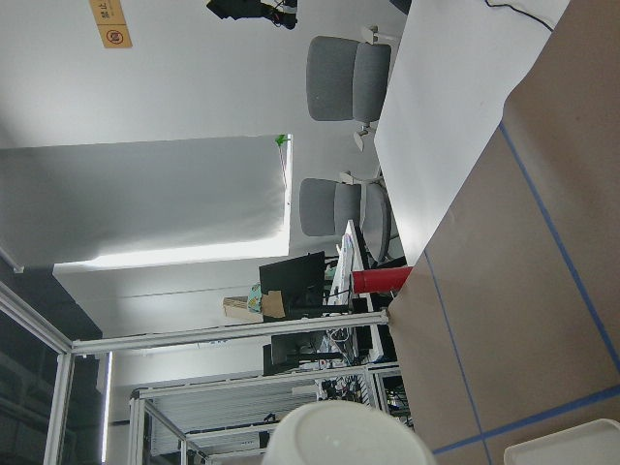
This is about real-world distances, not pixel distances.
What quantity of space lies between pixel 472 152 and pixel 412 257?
0.492 m

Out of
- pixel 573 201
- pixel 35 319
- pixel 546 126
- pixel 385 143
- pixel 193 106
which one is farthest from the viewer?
pixel 193 106

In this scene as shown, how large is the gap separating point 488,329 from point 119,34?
8.301 feet

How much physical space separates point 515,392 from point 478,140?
519 mm

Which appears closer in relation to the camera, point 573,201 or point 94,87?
point 573,201

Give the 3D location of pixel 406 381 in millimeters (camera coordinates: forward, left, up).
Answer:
(1238, -263, -415)

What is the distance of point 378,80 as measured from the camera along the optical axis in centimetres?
231.2

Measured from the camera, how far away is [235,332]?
1.277 metres

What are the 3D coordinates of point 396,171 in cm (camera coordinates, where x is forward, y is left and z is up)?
(149.2, -28.5, 19.7)

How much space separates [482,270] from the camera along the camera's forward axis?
0.779 m

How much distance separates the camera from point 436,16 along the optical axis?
1.109 m

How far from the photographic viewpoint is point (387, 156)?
1571 mm

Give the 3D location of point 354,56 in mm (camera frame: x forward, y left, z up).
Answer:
(2313, -222, 901)

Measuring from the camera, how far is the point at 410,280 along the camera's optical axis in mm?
1138

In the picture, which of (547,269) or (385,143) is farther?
(385,143)

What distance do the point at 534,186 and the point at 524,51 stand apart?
30.5 centimetres

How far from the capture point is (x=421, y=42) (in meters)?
1.206

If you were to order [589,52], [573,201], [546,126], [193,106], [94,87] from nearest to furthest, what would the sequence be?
[589,52], [573,201], [546,126], [94,87], [193,106]

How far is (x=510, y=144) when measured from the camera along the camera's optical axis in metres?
0.670

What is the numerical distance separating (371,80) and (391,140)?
92.4 centimetres

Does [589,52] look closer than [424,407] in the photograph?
Yes

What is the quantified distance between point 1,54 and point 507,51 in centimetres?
275.5

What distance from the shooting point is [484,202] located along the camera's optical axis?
2.482ft
